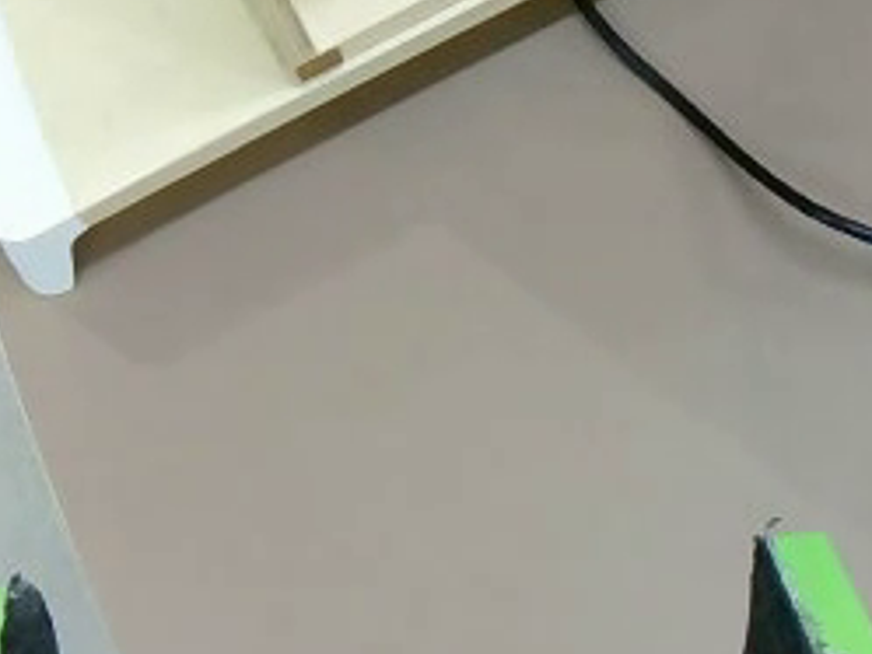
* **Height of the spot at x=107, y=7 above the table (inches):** 2.1
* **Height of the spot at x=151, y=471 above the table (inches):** 0.0
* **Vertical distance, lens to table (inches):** 20.8
